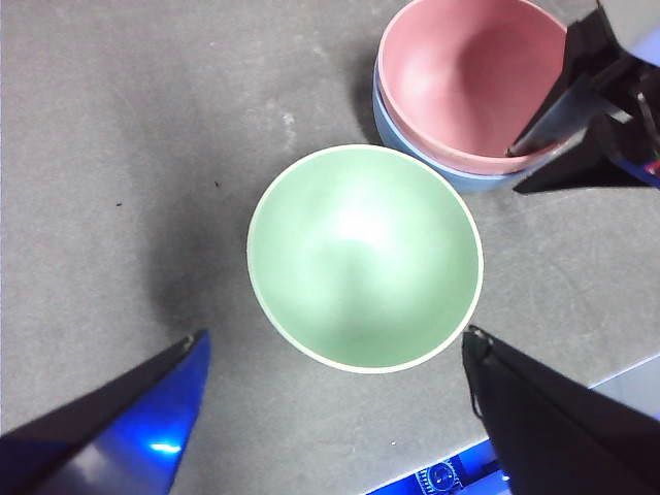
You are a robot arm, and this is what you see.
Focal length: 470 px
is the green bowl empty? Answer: yes, there's nothing inside it.
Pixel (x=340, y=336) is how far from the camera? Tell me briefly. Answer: The distance from the camera to pixel (x=340, y=336) is 0.315 m.
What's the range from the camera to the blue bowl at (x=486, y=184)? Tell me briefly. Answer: In this image, the depth of the blue bowl at (x=486, y=184) is roughly 0.337 m.
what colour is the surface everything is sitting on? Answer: grey
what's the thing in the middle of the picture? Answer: it's a round bowl seen from above.
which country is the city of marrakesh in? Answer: morocco
